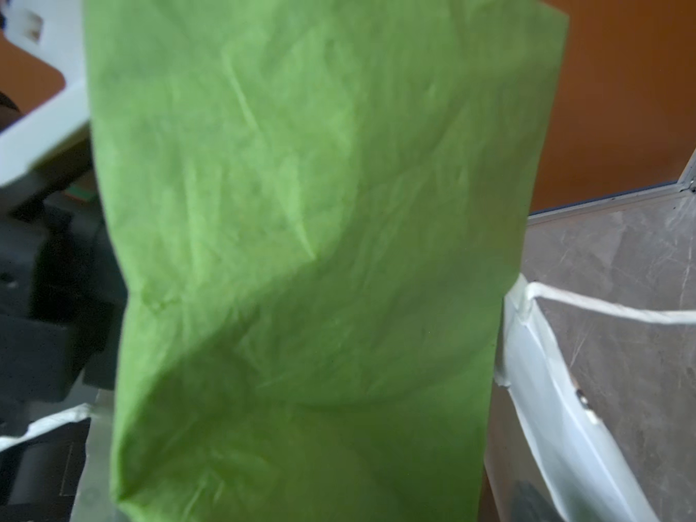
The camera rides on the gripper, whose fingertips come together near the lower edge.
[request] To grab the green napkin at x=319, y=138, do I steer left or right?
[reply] Left
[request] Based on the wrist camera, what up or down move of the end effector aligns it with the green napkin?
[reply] Up by 8.5 cm
